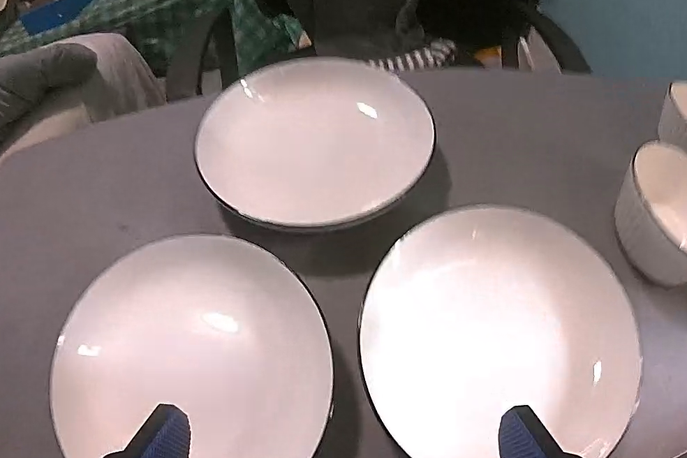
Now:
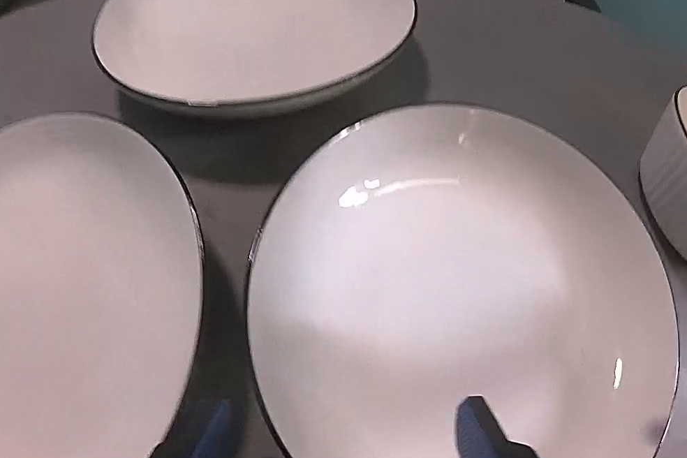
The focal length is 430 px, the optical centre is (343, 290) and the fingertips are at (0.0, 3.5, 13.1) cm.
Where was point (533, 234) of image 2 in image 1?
[532, 289]
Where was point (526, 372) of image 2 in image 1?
[535, 381]
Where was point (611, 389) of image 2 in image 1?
[592, 385]
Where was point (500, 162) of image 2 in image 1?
[505, 243]
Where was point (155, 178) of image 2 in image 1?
[282, 282]
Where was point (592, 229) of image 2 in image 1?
[570, 280]
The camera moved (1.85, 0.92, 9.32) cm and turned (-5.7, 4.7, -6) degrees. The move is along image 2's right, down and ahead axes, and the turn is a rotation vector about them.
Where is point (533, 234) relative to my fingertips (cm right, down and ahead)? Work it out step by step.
Same point in image 1: (532, 289)
Lens distortion: too large to triangulate
Estimated depth ≈ 16.9 cm
Right of the camera ≈ 8.1 cm
Down from the camera ≈ -2.4 cm
Offset = (right, down, depth) - fingertips = (8.1, -2.4, 16.9) - (0.0, 3.5, 13.1) = (8.1, -5.9, 3.8) cm
Is that point where the fingertips would close? no
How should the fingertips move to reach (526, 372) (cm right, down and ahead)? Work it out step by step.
Same point in image 1: (535, 381)
Lens distortion: too large to triangulate
Estimated depth ≈ 15.5 cm
Right of the camera ≈ 7.2 cm
Down from the camera ≈ 3.2 cm
Offset = (right, down, depth) - fingertips = (7.2, 3.2, 15.5) - (0.0, 3.5, 13.1) = (7.2, -0.3, 2.4) cm
Is that point where the fingertips would close? no
